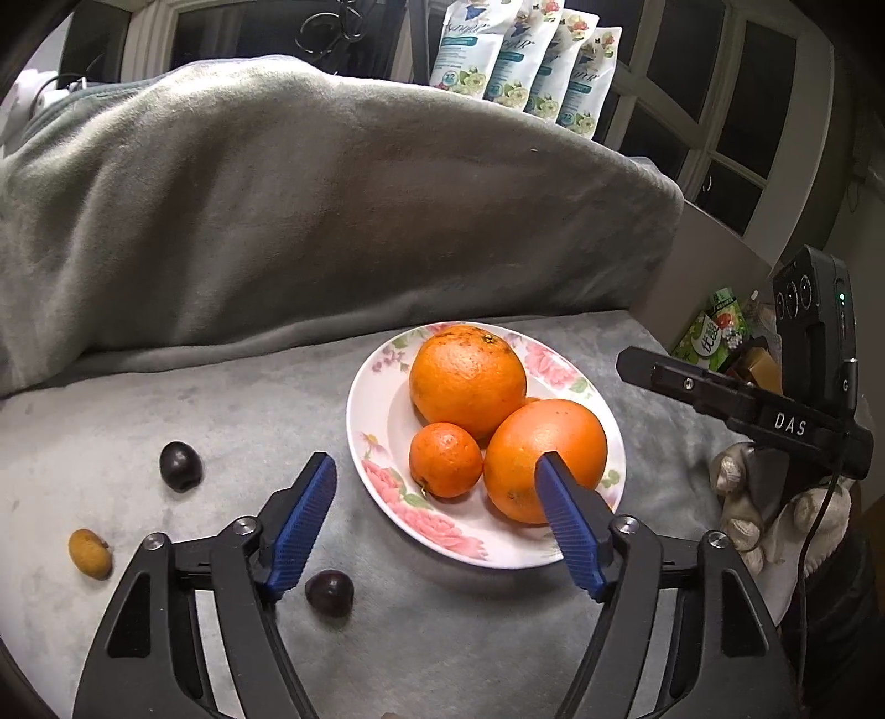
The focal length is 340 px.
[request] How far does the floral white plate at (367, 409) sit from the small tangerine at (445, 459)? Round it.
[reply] 6 centimetres
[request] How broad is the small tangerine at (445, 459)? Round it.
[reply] 4 centimetres
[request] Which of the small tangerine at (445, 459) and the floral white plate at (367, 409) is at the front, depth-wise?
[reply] the small tangerine
